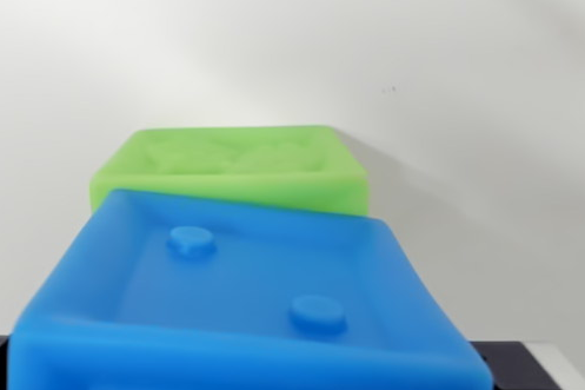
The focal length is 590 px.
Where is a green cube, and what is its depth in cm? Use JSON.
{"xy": [283, 166], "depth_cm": 12.2}
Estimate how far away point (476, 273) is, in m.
0.173
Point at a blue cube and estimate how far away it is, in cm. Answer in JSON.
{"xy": [205, 337], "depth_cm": 7.1}
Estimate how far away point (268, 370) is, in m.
0.070
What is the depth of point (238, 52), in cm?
15.6
